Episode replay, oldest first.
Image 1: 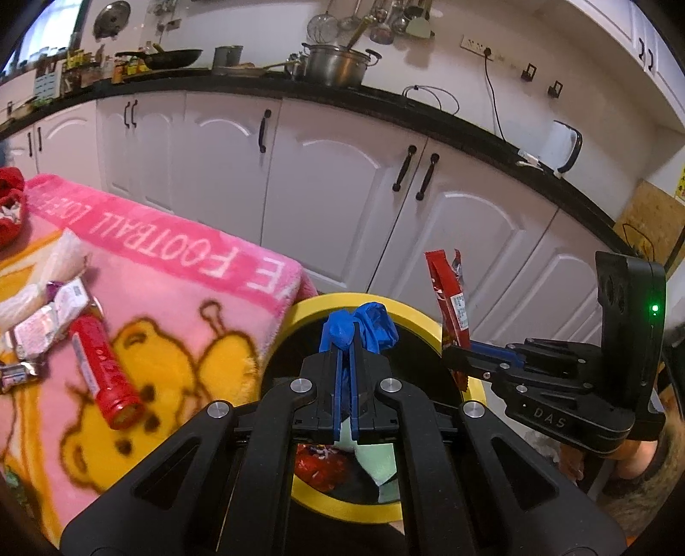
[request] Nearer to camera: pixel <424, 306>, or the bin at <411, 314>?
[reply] The bin at <411, 314>.
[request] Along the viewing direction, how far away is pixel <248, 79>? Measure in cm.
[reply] 54.5 cm.
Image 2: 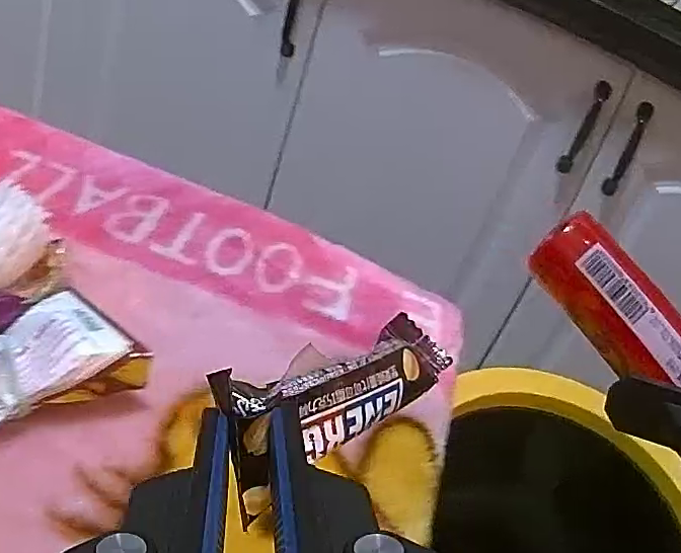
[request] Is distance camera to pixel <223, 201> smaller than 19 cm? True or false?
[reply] False.
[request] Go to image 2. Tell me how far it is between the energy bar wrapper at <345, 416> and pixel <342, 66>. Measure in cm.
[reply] 71.4 cm.
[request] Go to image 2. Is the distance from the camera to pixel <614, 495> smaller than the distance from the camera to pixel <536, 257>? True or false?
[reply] False.
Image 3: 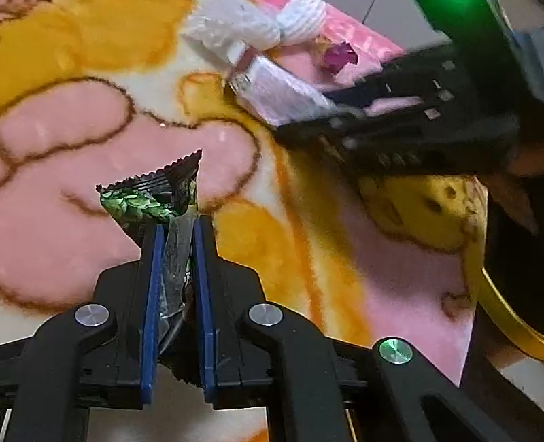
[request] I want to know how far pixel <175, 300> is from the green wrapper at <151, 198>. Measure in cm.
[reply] 3.3 cm.
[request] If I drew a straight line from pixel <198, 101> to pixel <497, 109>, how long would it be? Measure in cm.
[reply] 17.7 cm.
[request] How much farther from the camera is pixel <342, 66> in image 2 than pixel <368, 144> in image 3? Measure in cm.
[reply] 59.5 cm.
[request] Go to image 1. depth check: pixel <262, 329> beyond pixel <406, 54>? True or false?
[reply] False.
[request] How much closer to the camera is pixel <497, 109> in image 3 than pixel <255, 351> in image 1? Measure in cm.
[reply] 3.6 cm.
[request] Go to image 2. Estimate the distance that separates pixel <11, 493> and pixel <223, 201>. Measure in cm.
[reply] 24.5 cm.
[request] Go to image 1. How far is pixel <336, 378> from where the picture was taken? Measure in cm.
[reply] 8.7 cm.
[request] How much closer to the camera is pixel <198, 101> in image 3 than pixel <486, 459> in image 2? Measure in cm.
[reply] 19.6 cm.
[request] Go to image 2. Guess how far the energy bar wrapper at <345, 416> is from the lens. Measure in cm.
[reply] 13.8 cm.
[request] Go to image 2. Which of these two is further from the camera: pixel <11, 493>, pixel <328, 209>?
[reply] Pixel <328, 209>.
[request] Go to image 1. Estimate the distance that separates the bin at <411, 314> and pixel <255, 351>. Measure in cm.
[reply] 21.4 cm.
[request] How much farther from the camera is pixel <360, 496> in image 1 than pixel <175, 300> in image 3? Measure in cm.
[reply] 20.6 cm.
